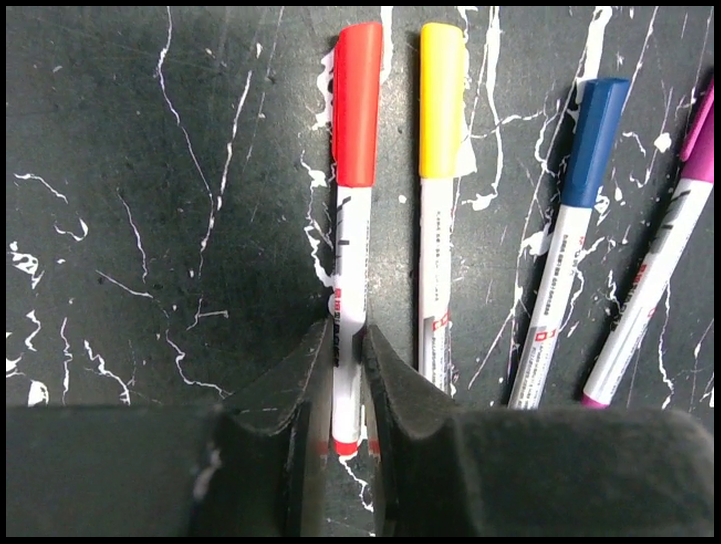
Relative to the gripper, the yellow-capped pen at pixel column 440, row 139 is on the right.
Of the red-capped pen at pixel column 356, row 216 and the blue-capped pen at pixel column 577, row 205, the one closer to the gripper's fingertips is the red-capped pen.
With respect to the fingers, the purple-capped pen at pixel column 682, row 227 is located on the right.
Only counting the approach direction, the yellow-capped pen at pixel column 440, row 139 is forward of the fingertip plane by 1.2in.
